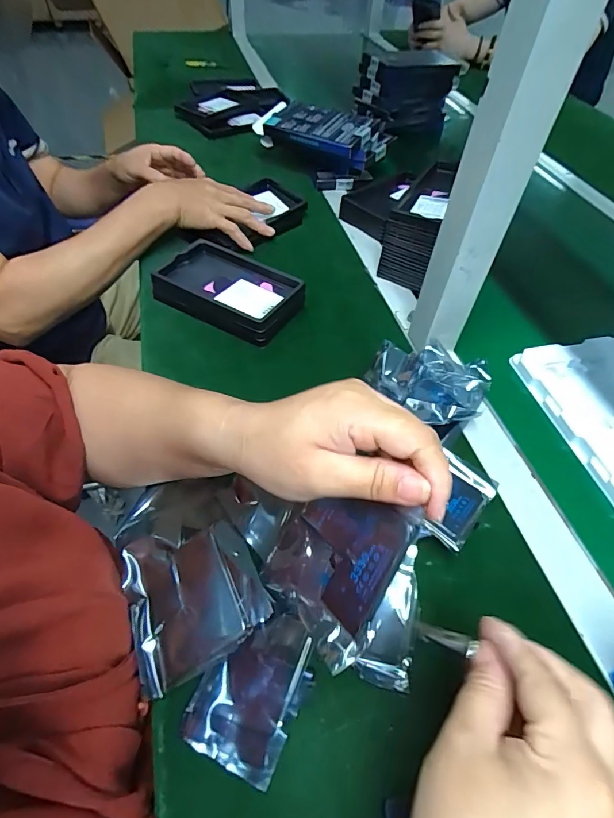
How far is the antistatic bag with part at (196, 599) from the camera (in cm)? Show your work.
Endpoints: (133, 540), (162, 697)
Actual size ≈ 11.4 cm
Size in the image = √((162 - 133)² + (697 - 540)²) = 160 px
Focal length ≈ 410 px
Distance = focal length · actual size / size in the image = 410 · 11.4 / 160 = 29.2 cm
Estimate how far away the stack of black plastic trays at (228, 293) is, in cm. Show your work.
Endpoints: (167, 264), (290, 319)
Actual size ≈ 16.0 cm
Size in the image = √((290 - 167)² + (319 - 264)²) = 135 px
Distance = focal length · actual size / size in the image = 410 · 16.0 / 135 = 48.6 cm
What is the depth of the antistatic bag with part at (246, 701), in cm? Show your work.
Endpoints: (287, 611), (224, 769)
Actual size ≈ 11.2 cm
Size in the image = √((287 - 224)² + (769 - 611)²) = 170 px
Distance = focal length · actual size / size in the image = 410 · 11.2 / 170 = 27.0 cm
